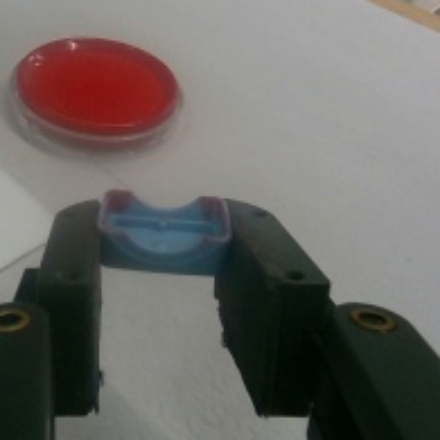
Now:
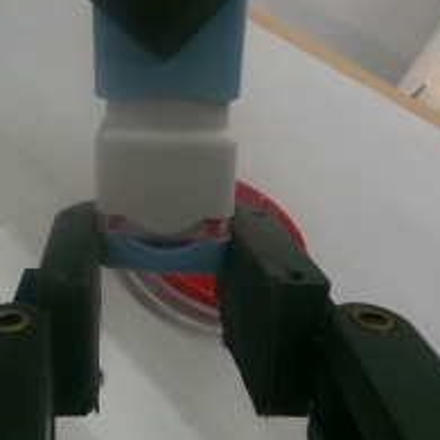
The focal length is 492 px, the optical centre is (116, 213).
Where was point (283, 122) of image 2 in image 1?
[201, 7]
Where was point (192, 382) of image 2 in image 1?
[60, 191]
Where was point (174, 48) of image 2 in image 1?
moved
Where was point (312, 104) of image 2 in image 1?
out of view
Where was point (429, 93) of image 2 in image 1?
out of view
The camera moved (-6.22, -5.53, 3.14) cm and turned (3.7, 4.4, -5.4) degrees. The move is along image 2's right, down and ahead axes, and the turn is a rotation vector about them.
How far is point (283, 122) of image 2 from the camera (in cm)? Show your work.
Same point in image 1: (201, 7)
Lens distortion: small
Corrected for the turn = (201, 7) rotated by (-3.7, -4.4, 5.4) degrees = (178, 52)
Parallax in x = 178 - 283 = -105 px
Pixels from centre = 178 - 116 = 62 px
Depth = (focal length × move right - pixels from centre × move ahead) / parallax = (492 × (-6.22) - 62 × 3.14) / (-105) = (-3060.24 - 194.68) / (-105) = -3254.92 / (-105) = 31.0 cm
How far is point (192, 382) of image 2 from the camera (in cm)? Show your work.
Same point in image 1: (60, 191)
Lens distortion: small
Corrected for the turn = (60, 191) rotated by (-3.7, -4.4, 5.4) degrees = (22, 216)
Parallax in x = 22 - 192 = -170 px
Pixels from centre = 22 - 116 = -94 px
Depth = (focal length × move right - pixels from centre × move ahead) / parallax = (492 × (-6.22) - (-94) × 3.14) / (-170) = (-3060.24 - (-295.16)) / (-170) = -2765.08 / (-170) = 16.3 cm
